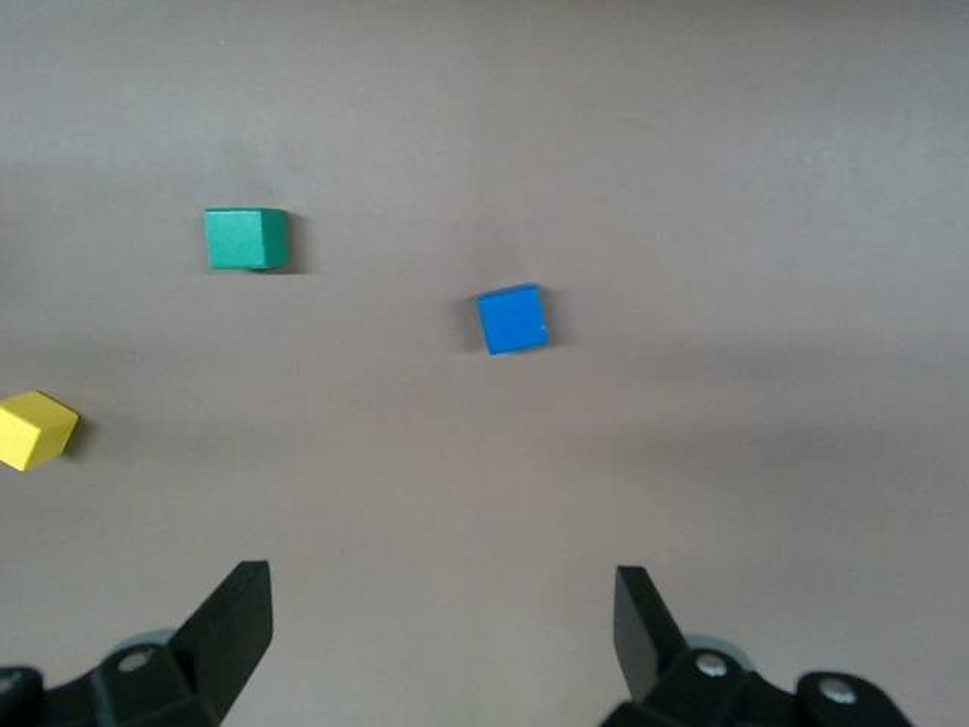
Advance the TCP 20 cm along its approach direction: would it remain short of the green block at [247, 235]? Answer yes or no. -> yes
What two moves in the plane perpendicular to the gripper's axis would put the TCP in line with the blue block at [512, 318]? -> 3.4 cm right / 6.1 cm up
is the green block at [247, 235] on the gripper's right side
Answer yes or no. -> no
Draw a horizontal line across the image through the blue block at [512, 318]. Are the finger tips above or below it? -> below
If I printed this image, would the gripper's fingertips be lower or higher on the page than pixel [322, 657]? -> higher
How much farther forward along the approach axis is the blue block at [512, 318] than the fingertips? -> approximately 33.1 cm
